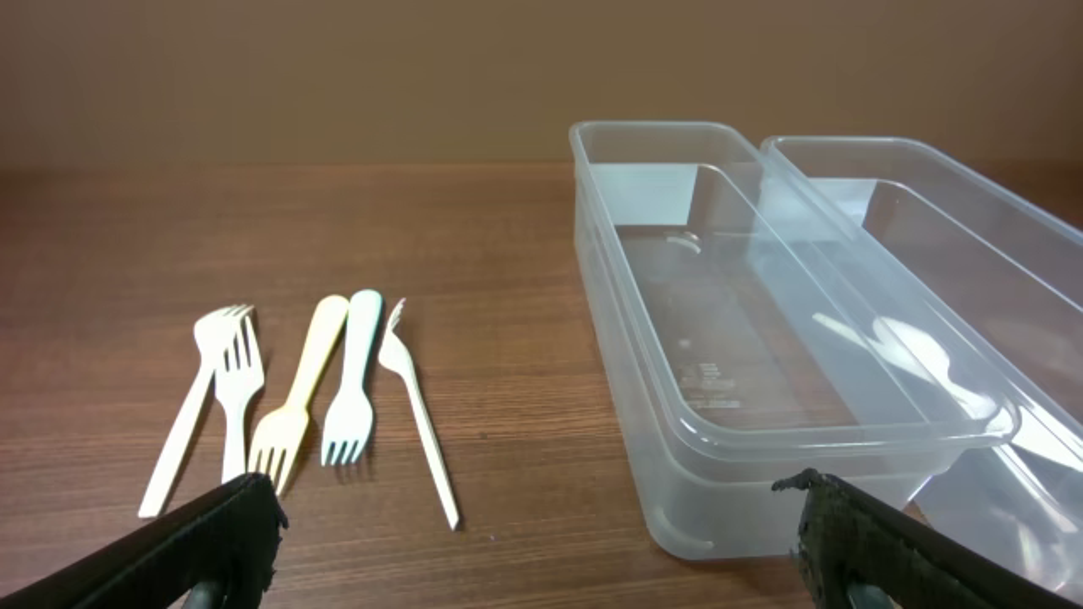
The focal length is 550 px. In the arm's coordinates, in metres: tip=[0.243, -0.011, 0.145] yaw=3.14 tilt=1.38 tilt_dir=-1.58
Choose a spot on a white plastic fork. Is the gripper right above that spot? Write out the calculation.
White plastic fork: pixel (347, 423)
Where the gripper would land: below the picture
Offset right in the picture ≈ -0.100 m
Offset up in the picture ≈ 0.145 m
Picture right, in the arm's axes = (cos(yaw), sin(yaw)) = (cos(3.14), sin(3.14)) = (-1.000, 0.002)
Picture up, in the arm's axes = (-sin(yaw), cos(yaw)) = (-0.002, -1.000)
Move = offset right × picture right + offset up × picture up = -0.100 × (-1.000, 0.002) + 0.145 × (-0.002, -1.000) = (0.100, -0.145) m
New position = tip + move = (0.243, -0.011) + (0.100, -0.145) = (0.343, -0.156) m
Length of the move = √(0.100² + (-0.145)²) = 0.176 m
Lined up (within 0.02 m)? 0.176 ≥ 0.02, so no
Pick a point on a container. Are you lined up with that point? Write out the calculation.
Container: pixel (791, 366)
Where the gripper would land: below the picture
Offset right in the picture ≈ 0.169 m
Offset up in the picture ≈ 0.207 m
Picture right, in the arm's axes = (cos(yaw), sin(yaw)) = (cos(3.14), sin(3.14)) = (-1.000, 0.002)
Picture up, in the arm's axes = (-sin(yaw), cos(yaw)) = (-0.002, -1.000)
Move = offset right × picture right + offset up × picture up = 0.169 × (-1.000, 0.002) + 0.207 × (-0.002, -1.000) = (-0.169, -0.207) m
New position = tip + move = (0.243, -0.011) + (-0.169, -0.207) = (0.074, -0.218) m
Length of the move = √((-0.169)² + (-0.207)²) = 0.267 m
Lined up (within 0.02 m)? 0.267 ≥ 0.02, so no
